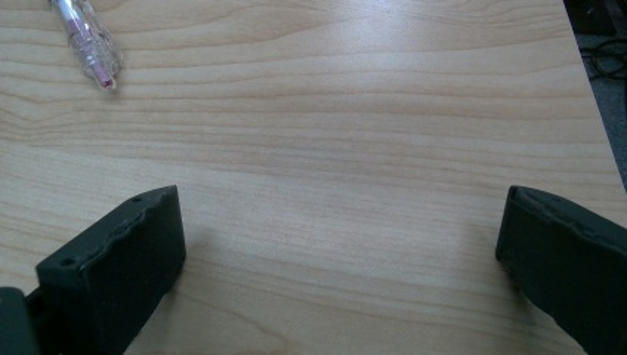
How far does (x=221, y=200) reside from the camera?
0.105m

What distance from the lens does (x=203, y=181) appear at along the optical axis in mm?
108

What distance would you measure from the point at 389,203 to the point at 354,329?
40 millimetres

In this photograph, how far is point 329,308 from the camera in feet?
0.297

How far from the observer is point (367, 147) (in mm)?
114

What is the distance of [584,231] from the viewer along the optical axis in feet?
0.201

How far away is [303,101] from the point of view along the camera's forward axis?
0.405ft

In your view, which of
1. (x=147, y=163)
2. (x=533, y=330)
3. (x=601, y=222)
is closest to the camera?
(x=601, y=222)

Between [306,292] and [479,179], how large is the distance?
0.069 m

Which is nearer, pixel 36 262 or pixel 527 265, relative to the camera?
pixel 527 265

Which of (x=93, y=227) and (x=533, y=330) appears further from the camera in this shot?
(x=533, y=330)

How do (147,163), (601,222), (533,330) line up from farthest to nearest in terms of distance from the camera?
(147,163) > (533,330) > (601,222)

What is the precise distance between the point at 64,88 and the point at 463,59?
0.530 ft

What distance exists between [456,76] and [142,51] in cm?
13.1

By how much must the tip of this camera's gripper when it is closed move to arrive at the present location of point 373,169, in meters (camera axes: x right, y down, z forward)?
(0.012, -0.009, -0.002)

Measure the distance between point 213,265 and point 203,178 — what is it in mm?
30

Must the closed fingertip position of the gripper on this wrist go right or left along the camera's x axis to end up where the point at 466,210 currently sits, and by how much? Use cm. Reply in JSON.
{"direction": "right", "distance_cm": 4.1}

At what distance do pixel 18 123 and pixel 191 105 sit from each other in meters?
0.064

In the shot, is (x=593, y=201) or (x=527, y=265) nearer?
(x=527, y=265)

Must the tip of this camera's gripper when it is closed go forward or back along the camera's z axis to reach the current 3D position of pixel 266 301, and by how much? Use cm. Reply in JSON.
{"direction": "back", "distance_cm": 2.1}

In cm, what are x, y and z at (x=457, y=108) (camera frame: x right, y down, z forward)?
(5.5, -2.6, 12.2)

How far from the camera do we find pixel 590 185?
0.354 feet

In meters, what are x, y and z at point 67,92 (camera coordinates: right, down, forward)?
(-0.096, -0.033, 0.125)

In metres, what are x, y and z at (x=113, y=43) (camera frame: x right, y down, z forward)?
(-0.084, -0.056, 0.134)

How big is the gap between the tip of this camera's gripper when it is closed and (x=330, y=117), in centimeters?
3.0

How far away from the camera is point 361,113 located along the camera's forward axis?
0.397 feet

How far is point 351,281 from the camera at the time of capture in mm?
94
